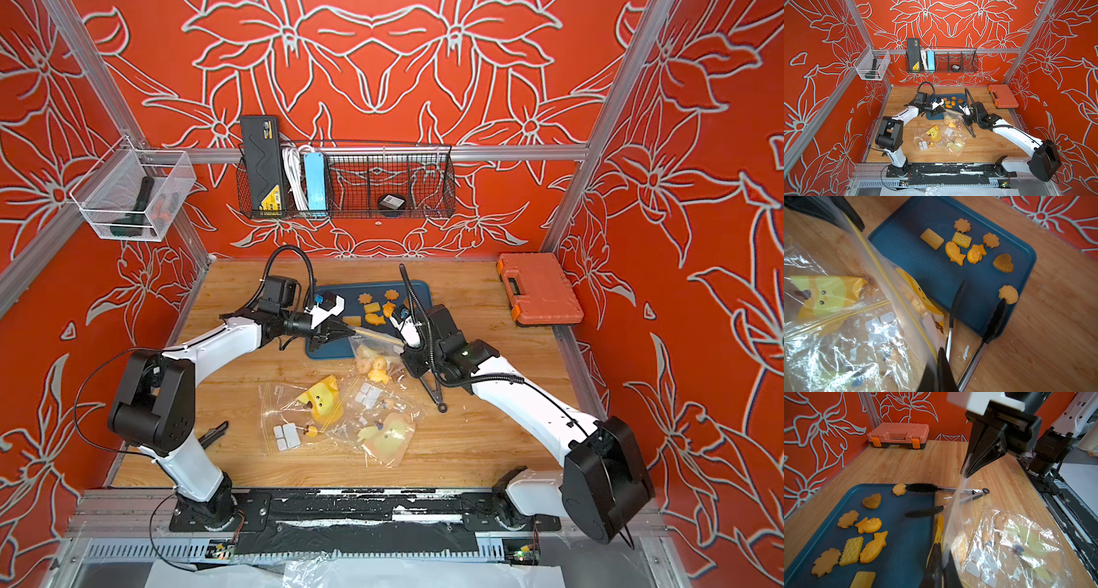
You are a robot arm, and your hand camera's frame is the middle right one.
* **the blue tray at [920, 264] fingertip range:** 9 in
